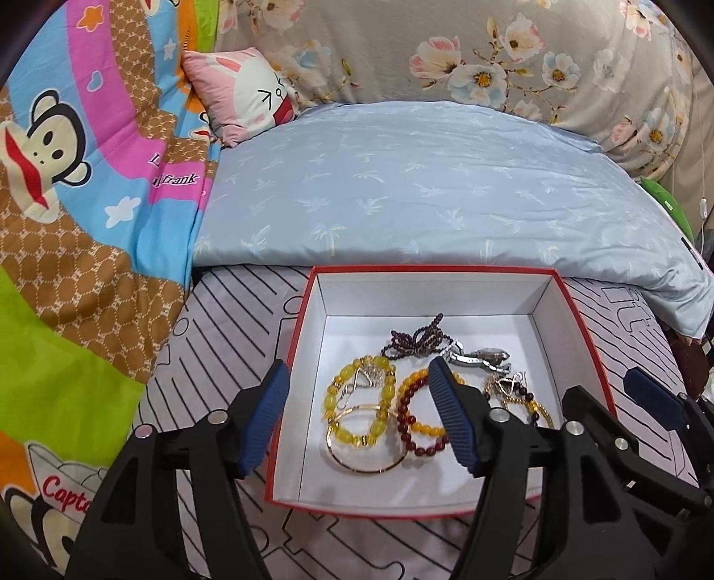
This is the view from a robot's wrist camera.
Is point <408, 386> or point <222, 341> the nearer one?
Point <408, 386>
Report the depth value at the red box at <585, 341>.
161 mm
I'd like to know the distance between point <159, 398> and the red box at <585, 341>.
390 mm
